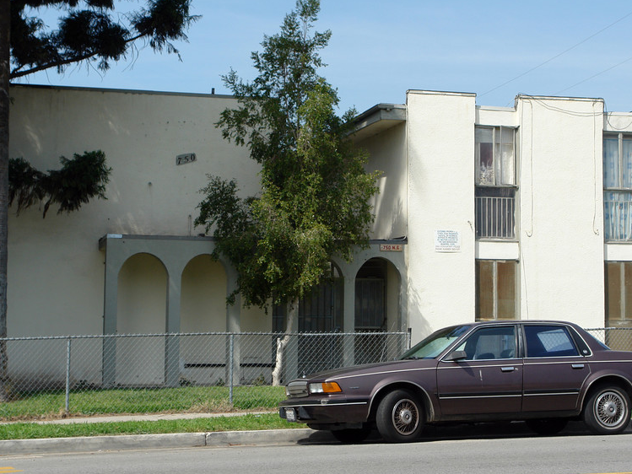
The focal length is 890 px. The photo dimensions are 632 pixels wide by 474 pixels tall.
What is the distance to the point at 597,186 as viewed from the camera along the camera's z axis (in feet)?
69.4

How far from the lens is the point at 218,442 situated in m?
12.4

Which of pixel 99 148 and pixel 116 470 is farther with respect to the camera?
pixel 99 148

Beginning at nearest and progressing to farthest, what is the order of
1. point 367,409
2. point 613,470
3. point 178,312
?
point 613,470 → point 367,409 → point 178,312

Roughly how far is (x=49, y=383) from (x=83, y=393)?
3.22 m

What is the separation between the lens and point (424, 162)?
66.8ft

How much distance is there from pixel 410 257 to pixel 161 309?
613 cm

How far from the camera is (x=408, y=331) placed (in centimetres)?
1687

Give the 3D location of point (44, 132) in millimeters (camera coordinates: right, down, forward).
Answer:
(-6366, -2442, 20857)

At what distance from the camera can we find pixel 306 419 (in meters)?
11.6

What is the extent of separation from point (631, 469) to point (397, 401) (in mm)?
3239

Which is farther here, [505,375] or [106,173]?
[106,173]

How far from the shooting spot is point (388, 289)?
2192 centimetres

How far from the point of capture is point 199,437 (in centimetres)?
1232

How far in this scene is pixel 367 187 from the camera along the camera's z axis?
732 inches

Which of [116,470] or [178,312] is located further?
[178,312]

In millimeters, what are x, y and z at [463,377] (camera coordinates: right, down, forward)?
(1933, 1838, 11733)

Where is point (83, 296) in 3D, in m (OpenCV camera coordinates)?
(-5.41, 1.38, 20.78)

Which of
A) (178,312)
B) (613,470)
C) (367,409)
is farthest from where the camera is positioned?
(178,312)

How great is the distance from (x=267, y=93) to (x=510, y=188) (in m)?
6.31

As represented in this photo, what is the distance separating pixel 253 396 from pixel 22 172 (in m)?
7.44

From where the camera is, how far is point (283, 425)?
42.4ft

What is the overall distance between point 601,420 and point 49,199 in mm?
12947
